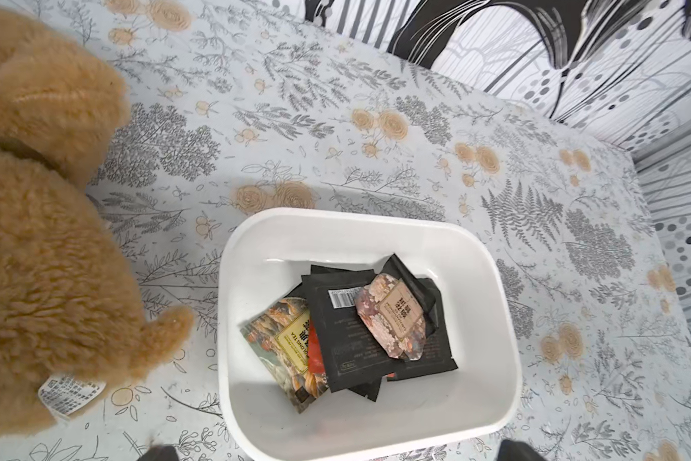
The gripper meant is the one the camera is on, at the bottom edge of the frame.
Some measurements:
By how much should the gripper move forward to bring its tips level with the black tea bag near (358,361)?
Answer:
I'd say 6.0 inches.
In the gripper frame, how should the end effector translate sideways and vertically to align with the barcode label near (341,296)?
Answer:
Shift 0.4 inches to the right and 2.7 inches down.
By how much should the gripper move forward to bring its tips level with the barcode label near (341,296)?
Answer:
I'd say 7.4 inches.
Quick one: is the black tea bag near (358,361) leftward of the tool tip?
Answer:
no
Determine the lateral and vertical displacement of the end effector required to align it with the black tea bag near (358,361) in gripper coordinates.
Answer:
To line the gripper up with the black tea bag near (358,361) in its own frame, it should move 0.9 inches to the right and 4.1 inches down.
